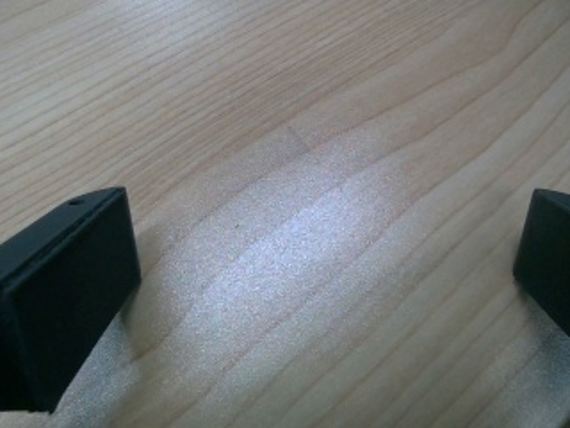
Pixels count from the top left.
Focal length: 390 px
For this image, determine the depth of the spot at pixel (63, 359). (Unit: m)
approx. 0.064 m
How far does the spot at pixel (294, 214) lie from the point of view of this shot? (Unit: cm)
approx. 10.2 cm
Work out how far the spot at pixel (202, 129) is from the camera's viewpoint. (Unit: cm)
approx. 11.3 cm
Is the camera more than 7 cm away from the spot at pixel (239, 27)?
yes
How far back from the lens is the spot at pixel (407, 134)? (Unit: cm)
approx. 11.1 cm
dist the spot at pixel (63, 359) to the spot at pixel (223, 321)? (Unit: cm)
approx. 3.6 cm
